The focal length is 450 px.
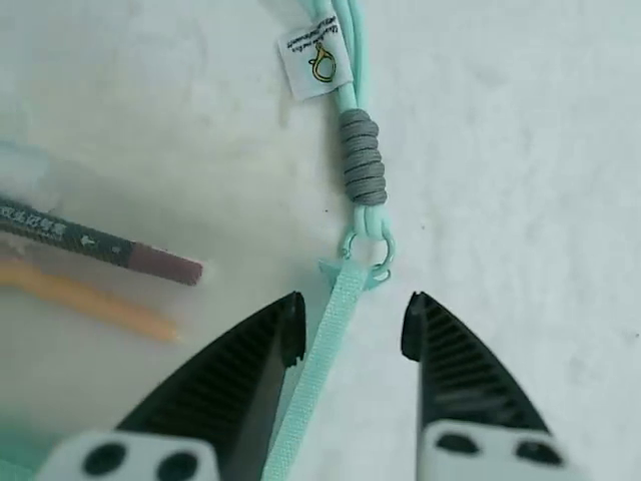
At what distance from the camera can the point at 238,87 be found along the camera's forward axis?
0.206 m

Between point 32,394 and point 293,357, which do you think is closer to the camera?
point 293,357

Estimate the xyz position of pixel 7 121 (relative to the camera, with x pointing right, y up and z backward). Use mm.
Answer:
(-143, 53, -199)

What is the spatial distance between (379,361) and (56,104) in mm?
183

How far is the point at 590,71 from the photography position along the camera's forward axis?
0.221 meters

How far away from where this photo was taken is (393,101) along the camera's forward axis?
0.213 meters

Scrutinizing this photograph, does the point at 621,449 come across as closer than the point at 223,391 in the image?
No

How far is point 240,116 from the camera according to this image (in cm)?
20.5

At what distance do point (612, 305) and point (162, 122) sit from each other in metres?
0.221

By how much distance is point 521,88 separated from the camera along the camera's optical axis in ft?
0.714

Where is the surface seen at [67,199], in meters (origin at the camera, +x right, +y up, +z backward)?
(-0.114, 0.018, -0.197)

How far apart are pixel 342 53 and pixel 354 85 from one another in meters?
0.015

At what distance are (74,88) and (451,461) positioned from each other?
0.212 metres

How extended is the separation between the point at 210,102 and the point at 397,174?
0.298 feet

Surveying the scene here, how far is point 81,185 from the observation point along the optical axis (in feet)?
0.649

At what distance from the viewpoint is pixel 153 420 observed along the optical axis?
0.085 metres

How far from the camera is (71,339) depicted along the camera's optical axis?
192mm

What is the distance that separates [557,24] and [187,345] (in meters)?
0.231

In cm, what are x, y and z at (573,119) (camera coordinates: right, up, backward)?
(11.6, 5.8, -21.8)

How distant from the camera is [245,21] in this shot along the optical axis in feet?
0.689

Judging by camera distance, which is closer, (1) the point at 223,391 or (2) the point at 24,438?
(1) the point at 223,391
